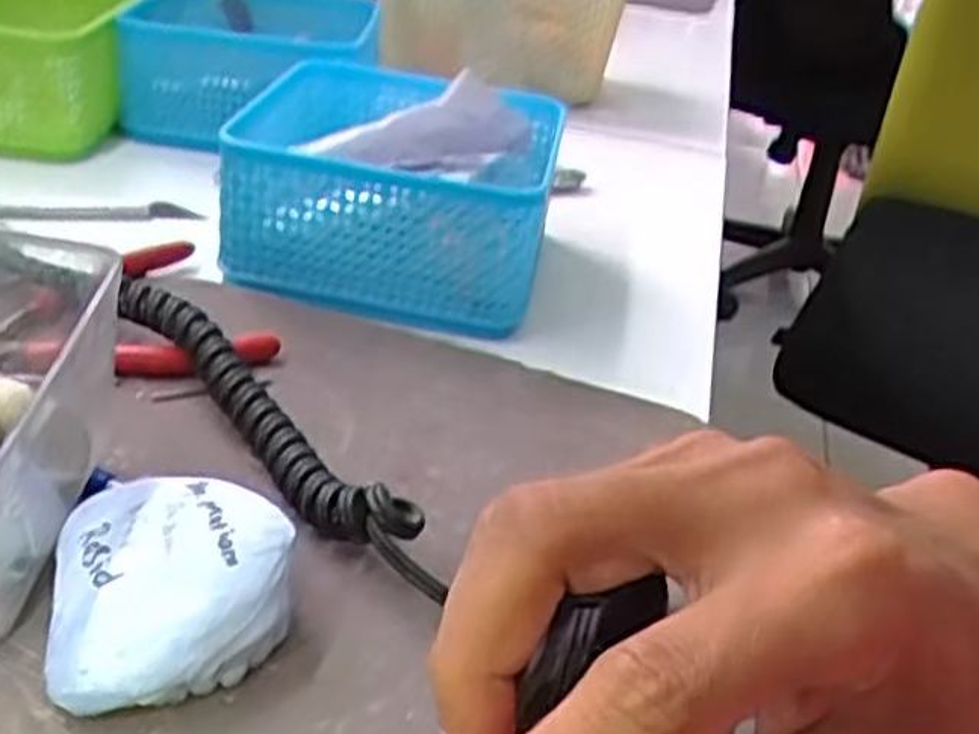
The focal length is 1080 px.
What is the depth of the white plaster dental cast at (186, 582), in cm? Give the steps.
Edges: (52, 594), (292, 594)
Physical size: about 5.9 cm
Size in the image = 292 - 52 = 240 px
Distance from the camera = focal length * physical size / size in the image = 1080 * 5.9 / 240 = 26.6 cm
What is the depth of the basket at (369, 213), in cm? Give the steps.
Edges: (220, 166), (546, 222)
Physical size: about 14.3 cm
Size in the image = sqrt((546 - 220)^2 + (222 - 166)^2) = 331 px
Distance from the camera = focal length * physical size / size in the image = 1080 * 14.3 / 331 = 46.7 cm
